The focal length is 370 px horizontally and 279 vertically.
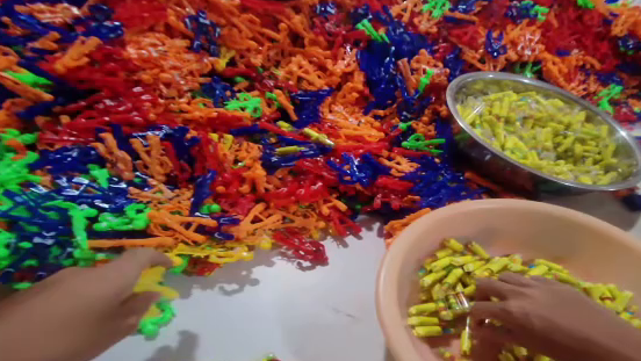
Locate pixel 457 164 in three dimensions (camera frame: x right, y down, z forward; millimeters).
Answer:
(232, -38, 600)

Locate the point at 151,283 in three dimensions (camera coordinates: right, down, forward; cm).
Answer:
(-14.8, 12.5, 35.0)

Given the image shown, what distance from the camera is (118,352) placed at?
393mm

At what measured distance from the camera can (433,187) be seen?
0.532m

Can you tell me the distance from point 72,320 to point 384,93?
62.0 cm

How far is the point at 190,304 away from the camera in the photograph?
44.7 centimetres

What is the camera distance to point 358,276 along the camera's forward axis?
1.533 feet

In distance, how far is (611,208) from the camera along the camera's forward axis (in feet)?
1.878

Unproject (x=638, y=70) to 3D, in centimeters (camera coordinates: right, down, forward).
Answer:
(92.4, -43.4, 98.0)

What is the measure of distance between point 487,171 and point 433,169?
0.308 ft

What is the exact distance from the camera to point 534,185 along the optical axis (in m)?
0.556

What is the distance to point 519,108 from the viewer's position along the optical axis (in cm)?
65.7

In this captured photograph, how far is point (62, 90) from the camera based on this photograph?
62.9 centimetres

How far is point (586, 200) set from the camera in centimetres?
58.5

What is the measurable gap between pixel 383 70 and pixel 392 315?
587mm
